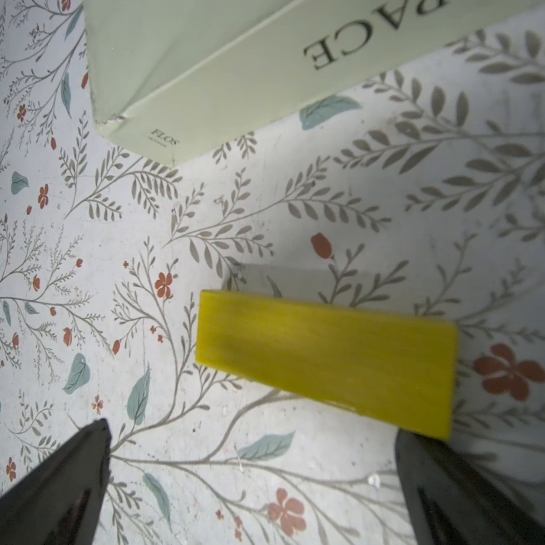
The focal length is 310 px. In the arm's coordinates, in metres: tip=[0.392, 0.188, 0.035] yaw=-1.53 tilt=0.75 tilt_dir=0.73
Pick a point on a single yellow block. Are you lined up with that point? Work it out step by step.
Single yellow block: pixel (325, 359)
Spot straight below the gripper: (293, 415)
Gap right in the image ≈ 0.018 m
Gap up in the image ≈ 0.023 m
Image right, in the arm's axes = (cos(yaw), sin(yaw)) = (cos(-1.53), sin(-1.53)) = (0.041, -0.999)
Image up, in the arm's axes = (-sin(yaw), cos(yaw)) = (0.999, 0.041)
Move = gap right × image right + gap up × image up = 0.018 × (0.041, -0.999) + 0.023 × (0.999, 0.041) = (0.024, -0.017) m
Target = tip + move = (0.392, 0.188) + (0.024, -0.017) = (0.416, 0.171) m
Length of the move = √(0.024² + (-0.017)²) = 0.029 m
Lined up (within 0.02 m)? 0.029 ≥ 0.02, so no
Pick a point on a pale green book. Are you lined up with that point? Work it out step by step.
Pale green book: pixel (187, 61)
Spot straight below the gripper: (293, 415)
Gap right in the image ≈ -0.016 m
Gap up in the image ≈ 0.113 m
Image right, in the arm's axes = (cos(yaw), sin(yaw)) = (cos(-1.53), sin(-1.53)) = (0.041, -0.999)
Image up, in the arm's axes = (-sin(yaw), cos(yaw)) = (0.999, 0.041)
Move = gap right × image right + gap up × image up = -0.016 × (0.041, -0.999) + 0.113 × (0.999, 0.041) = (0.112, 0.021) m
Target = tip + move = (0.392, 0.188) + (0.112, 0.021) = (0.504, 0.209) m
Length of the move = √(0.112² + 0.021²) = 0.114 m
Lined up (within 0.02 m)? 0.114 ≥ 0.02, so no
